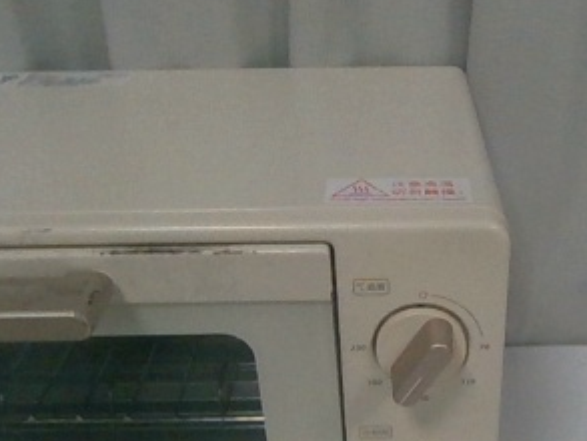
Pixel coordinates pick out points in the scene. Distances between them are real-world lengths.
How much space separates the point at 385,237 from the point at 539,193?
22.9 cm

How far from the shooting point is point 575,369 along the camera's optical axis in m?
0.52

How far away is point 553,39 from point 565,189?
0.315ft

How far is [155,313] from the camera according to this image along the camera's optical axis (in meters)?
0.30

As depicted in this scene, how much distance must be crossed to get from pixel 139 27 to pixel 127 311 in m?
0.21

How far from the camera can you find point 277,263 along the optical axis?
285mm

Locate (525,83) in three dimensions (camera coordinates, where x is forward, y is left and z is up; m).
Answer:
(0.438, -0.129, 0.077)

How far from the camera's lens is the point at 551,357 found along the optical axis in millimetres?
531

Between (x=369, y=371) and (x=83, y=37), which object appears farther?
(x=83, y=37)

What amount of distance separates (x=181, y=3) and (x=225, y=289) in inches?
8.52

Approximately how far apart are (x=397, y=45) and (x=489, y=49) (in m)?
0.05

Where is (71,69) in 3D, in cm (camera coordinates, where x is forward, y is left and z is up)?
(49.5, 12.8, 8.7)

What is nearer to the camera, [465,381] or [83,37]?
[465,381]

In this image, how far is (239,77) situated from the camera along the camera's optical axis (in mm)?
450

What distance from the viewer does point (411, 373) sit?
29.0cm

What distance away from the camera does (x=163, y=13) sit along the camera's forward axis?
45.6 cm

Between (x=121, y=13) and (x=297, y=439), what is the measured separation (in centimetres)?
25.9

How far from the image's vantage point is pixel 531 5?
1.364ft

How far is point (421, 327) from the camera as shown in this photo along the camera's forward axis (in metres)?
0.29

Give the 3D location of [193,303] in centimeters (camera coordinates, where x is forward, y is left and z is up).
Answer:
(29.6, 3.6, -3.1)

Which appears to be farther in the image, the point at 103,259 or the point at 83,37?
the point at 83,37
